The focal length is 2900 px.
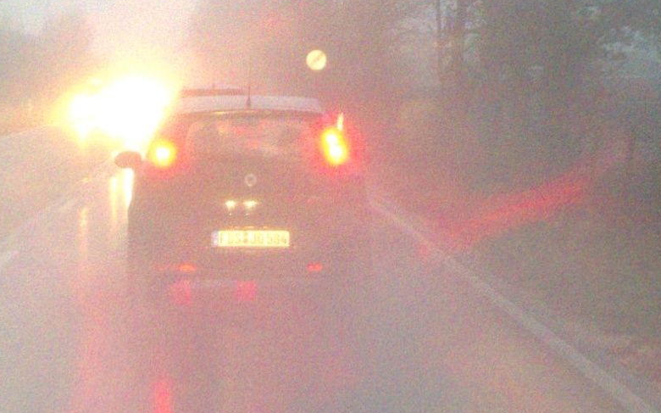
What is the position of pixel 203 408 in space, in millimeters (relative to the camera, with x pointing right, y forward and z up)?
(-812, 18677, -1288)

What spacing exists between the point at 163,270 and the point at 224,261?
1.49 feet

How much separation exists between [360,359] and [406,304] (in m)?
0.47

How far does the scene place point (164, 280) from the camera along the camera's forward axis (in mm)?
18706

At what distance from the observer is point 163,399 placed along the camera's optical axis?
18.7 m

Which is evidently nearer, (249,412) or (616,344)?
(616,344)

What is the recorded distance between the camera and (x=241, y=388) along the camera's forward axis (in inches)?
735

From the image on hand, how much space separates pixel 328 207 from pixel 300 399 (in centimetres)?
124

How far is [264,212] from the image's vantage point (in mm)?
18618

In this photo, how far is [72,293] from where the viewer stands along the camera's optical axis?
18.3 metres

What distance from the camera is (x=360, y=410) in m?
18.6

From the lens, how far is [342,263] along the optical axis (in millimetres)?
18652

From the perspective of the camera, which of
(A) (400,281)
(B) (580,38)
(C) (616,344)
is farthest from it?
(B) (580,38)

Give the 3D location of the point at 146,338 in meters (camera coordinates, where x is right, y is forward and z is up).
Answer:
(-1.18, 18.61, -0.84)

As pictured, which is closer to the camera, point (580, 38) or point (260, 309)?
point (260, 309)

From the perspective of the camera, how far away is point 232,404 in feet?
60.7

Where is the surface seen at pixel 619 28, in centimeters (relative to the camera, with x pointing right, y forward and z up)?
(469, 4728, 287)

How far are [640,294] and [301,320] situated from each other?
2.30 metres

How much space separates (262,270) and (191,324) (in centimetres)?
56

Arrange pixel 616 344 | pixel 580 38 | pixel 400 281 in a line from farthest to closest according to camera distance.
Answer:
pixel 580 38 > pixel 400 281 > pixel 616 344

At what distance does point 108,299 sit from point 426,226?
2.09 meters

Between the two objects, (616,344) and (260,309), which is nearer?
(616,344)

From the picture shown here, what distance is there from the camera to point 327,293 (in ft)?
61.2
